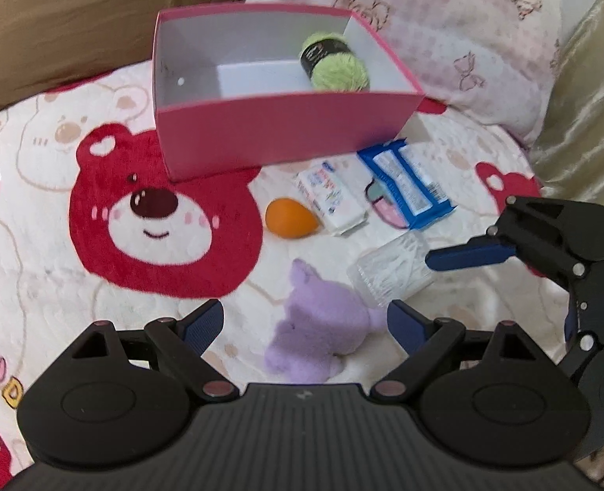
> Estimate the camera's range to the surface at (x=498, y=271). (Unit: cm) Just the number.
32.8
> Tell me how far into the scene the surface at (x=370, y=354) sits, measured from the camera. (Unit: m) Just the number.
0.256
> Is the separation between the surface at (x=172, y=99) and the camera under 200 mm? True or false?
False.
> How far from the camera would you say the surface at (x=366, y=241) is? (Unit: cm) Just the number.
31.3
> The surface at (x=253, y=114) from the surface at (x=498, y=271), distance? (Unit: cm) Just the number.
35.3
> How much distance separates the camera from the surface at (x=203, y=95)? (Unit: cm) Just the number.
33.9
